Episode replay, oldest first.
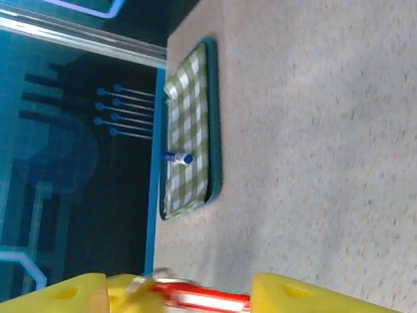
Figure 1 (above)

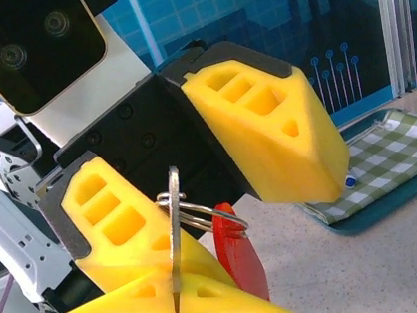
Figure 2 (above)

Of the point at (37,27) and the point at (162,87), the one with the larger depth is the point at (162,87).
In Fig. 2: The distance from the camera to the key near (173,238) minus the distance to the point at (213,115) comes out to -51 millimeters.
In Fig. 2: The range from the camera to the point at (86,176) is 126 millimeters.
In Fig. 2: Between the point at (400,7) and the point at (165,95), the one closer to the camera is the point at (165,95).
